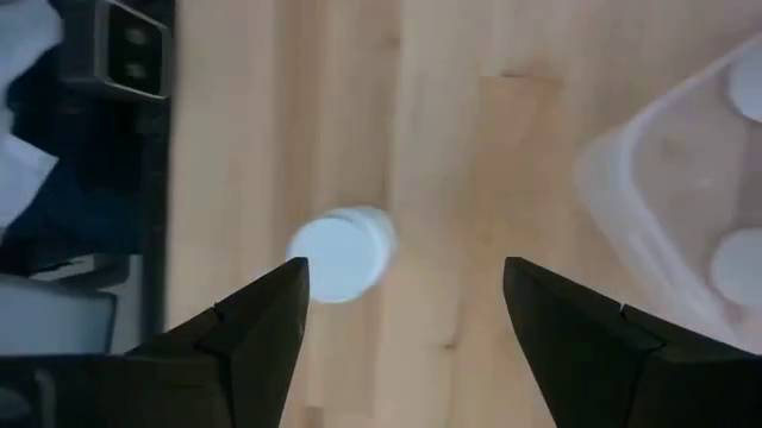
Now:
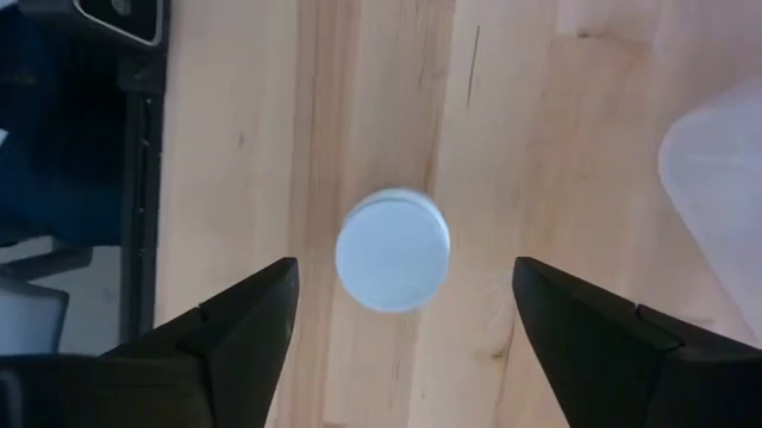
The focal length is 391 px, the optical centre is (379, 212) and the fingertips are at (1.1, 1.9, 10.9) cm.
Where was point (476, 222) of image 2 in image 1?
[426, 231]
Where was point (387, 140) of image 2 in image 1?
[350, 167]
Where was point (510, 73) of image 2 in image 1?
[448, 108]
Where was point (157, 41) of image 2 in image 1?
[165, 95]
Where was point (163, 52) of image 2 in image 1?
[169, 103]
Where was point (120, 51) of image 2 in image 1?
[138, 104]
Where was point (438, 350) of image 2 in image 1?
[399, 341]
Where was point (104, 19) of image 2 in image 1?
[121, 83]
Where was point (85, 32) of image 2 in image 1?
[107, 95]
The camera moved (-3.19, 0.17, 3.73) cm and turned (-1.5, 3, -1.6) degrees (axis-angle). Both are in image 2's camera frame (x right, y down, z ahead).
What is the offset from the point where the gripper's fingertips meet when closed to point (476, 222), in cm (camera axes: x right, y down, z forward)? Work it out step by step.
Same point in image 1: (426, 231)
Lens distortion: small
Without the rotation = (426, 231) rotated by (1.5, -3, 1.6) degrees = (405, 222)
Shift in x = 405 − 476 = -71 px
Pixels from centre = 405 − 379 = 26 px
Depth = (focal length × move right − pixels from centre × move ahead) ÷ shift = (391 × (-3.19) − 26 × 3.73) ÷ (-71) = (-1247.29 − 96.98) ÷ (-71) = -1344.27 ÷ (-71) = 18.9 cm
Right of the camera = (x − centre x) × depth ÷ focal length = (476 − 379) × 18.9 ÷ 391 = 4.7 cm
Down from the camera = (y − centre y) × depth ÷ focal length = (222 − 212) × 18.9 ÷ 391 = 0.5 cm
From the fingertips = (right, down, depth) − fingertips = (4.7, 0.5, 18.9) − (1.1, 1.9, 10.9) = (3.6, -1.4, 8.0) cm
Between the fingers? no
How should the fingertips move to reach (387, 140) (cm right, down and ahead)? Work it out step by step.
Same point in image 1: (350, 167)
Lens distortion: small
Without the rotation = (350, 167) rotated by (1.5, -3, 1.6) degrees = (331, 155)
Shift in x = 331 − 387 = -56 px
Pixels from centre = 331 − 379 = -48 px
Depth = (focal length × move right − pixels from centre × move ahead) ÷ shift = (391 × (-3.19) − (-48) × 3.73) ÷ (-56) = (-1247.29 − (-179.04)) ÷ (-56) = -1068.25 ÷ (-56) = 19.1 cm
Right of the camera = (x − centre x) × depth ÷ focal length = (387 − 379) × 19.1 ÷ 391 = 0.4 cm
Down from the camera = (y − centre y) × depth ÷ focal length = (140 − 212) × 19.1 ÷ 391 = -3.5 cm
From the fingertips = (right, down, depth) − fingertips = (0.4, -3.5, 19.1) − (1.1, 1.9, 10.9) = (-0.7, -5.4, 8.2) cm
Between the fingers? no
